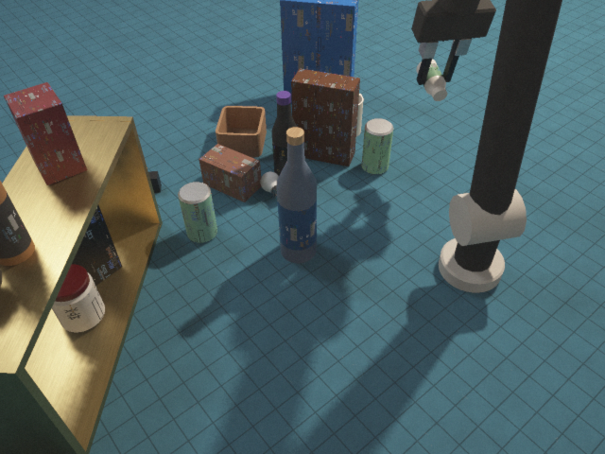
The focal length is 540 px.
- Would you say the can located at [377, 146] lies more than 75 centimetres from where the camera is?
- yes
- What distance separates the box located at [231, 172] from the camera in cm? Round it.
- Looks like 121 centimetres.
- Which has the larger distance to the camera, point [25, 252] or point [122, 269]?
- Point [122, 269] is further away.
